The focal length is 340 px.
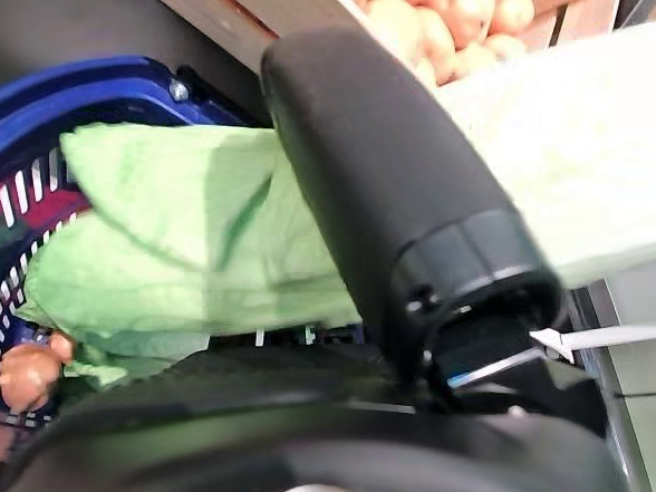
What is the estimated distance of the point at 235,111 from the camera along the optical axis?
326 millimetres

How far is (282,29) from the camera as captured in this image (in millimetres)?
242

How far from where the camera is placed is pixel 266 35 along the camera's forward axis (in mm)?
253

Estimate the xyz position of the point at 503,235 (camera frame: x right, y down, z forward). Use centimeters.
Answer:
(2.6, -0.1, 5.1)

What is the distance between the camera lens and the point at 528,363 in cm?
5.3

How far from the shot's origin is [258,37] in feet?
0.843

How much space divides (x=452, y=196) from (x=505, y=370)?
2.8 cm

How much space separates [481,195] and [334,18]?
22.0cm

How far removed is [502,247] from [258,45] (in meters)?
0.276

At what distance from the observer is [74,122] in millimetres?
250

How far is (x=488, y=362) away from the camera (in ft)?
0.175

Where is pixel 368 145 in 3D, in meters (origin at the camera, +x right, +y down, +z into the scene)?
(0.007, -0.018, 0.062)

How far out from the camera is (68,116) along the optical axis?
0.793ft
